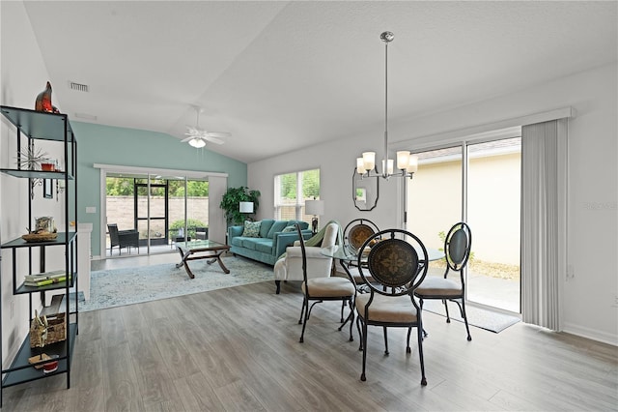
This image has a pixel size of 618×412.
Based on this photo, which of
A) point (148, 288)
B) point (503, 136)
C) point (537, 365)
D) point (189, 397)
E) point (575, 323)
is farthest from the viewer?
point (148, 288)

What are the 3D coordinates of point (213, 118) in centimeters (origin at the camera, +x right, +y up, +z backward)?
(-192, 176, -617)

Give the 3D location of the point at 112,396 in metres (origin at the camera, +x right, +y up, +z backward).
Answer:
(-1.30, -1.26, -2.03)

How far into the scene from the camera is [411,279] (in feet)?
7.36

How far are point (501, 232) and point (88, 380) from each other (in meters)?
4.27

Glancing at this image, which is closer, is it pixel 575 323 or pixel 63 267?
pixel 575 323

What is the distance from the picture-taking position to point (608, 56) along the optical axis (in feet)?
8.88

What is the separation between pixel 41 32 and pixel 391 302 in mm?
4559

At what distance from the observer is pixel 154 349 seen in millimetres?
2678

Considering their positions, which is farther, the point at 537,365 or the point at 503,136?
the point at 503,136

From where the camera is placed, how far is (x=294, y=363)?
2.44 metres

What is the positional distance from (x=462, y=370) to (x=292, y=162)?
561 centimetres

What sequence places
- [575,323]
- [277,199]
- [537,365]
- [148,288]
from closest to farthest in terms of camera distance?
1. [537,365]
2. [575,323]
3. [148,288]
4. [277,199]

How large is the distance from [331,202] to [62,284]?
444 centimetres

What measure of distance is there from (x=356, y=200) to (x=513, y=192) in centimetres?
240

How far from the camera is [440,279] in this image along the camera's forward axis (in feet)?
10.3

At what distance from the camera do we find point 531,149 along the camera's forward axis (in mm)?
3234

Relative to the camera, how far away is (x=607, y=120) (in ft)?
9.18

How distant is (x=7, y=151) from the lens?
89.5 inches

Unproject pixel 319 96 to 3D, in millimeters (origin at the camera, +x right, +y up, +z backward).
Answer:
(149, 1612, -4492)

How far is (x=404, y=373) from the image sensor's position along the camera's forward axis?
2.28m

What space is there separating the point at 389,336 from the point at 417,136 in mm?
2816

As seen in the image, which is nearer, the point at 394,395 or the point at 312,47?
the point at 394,395
